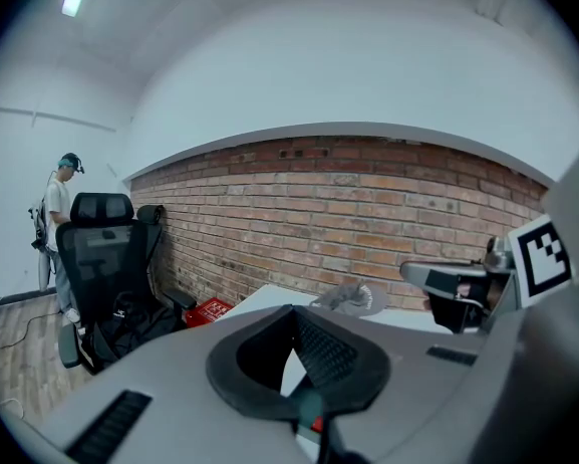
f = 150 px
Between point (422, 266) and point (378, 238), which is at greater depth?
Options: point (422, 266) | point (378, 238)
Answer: point (378, 238)
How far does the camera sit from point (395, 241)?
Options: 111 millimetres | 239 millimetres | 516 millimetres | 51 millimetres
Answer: 516 millimetres
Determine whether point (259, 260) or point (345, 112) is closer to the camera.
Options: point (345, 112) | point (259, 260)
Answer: point (345, 112)
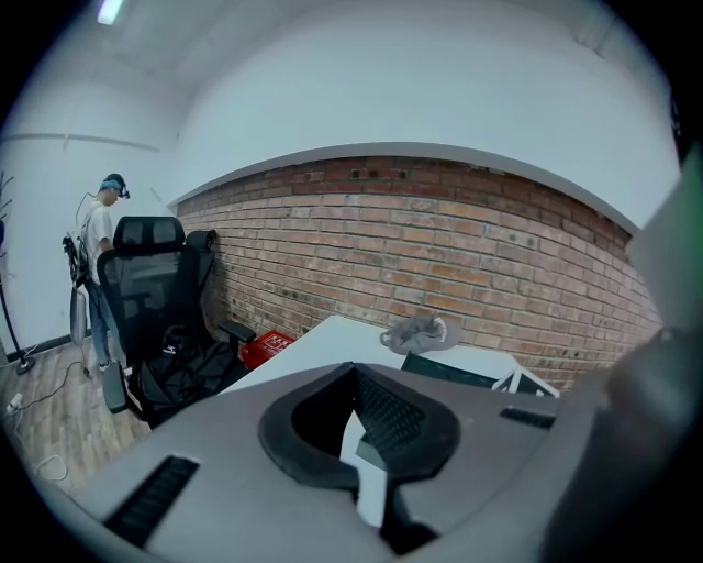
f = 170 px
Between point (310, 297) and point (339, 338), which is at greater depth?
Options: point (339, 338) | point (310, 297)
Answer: point (310, 297)
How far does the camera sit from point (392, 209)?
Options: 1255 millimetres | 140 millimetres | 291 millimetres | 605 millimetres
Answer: 605 millimetres
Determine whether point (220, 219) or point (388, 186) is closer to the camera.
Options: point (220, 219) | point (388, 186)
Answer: point (388, 186)
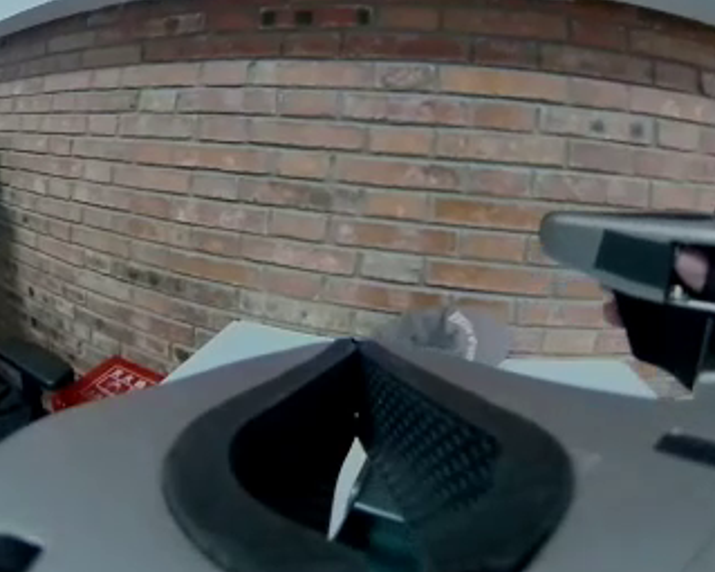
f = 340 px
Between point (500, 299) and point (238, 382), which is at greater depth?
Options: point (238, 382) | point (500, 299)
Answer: point (500, 299)
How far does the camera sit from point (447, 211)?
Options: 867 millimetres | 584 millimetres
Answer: 584 millimetres
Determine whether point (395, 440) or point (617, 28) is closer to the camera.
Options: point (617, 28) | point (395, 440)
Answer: point (395, 440)
